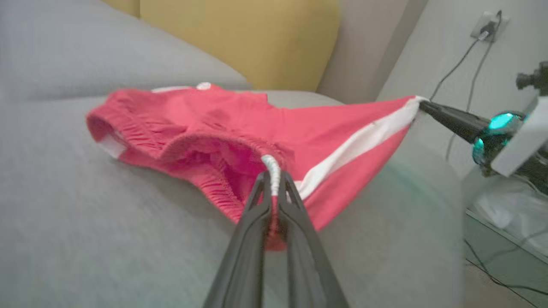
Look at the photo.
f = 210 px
Q1. Please report the distance between the lens and the point at (x=438, y=215). (in centimetres) Format: JSON
A1. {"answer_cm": 28.7}

Q2. Please report the distance between the lens and the wall socket near (x=488, y=23). (in centimetres) Format: JSON
A2. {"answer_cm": 65.6}

Q3. Please report the distance between the lens and the point at (x=364, y=67). (in centimetres) Format: JSON
A3. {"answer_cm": 80.1}

Q4. Please report the distance between the lens and the point at (x=468, y=22). (in centimetres) Format: JSON
A4. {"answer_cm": 68.8}

